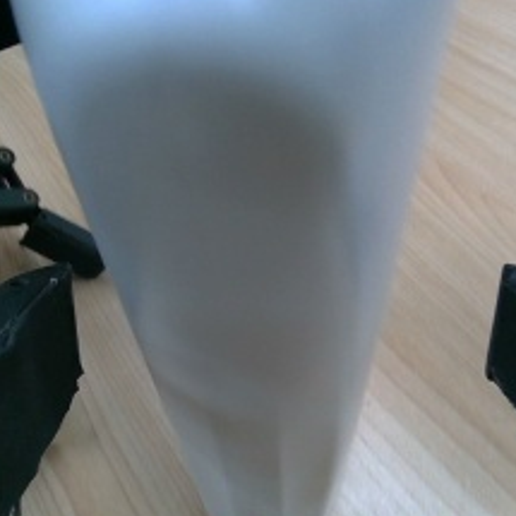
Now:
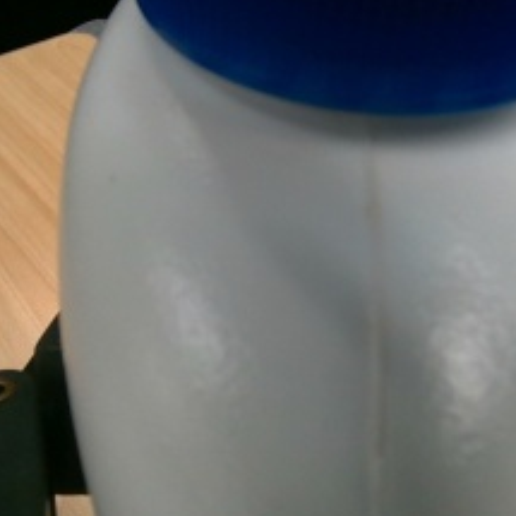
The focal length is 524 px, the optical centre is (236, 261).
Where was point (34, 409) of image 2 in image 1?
on the gripper
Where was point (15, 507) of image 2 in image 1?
on the gripper
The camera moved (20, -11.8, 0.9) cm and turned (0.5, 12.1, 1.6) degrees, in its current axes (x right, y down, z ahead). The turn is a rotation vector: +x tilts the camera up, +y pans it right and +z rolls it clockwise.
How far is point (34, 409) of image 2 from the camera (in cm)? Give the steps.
Match in image 1: it moves with the camera, so can't triangulate
Depth by eye ≈ 7.2 cm
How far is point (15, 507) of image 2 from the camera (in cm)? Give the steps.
Match in image 1: it moves with the camera, so can't triangulate
Depth by eye ≈ 5.5 cm
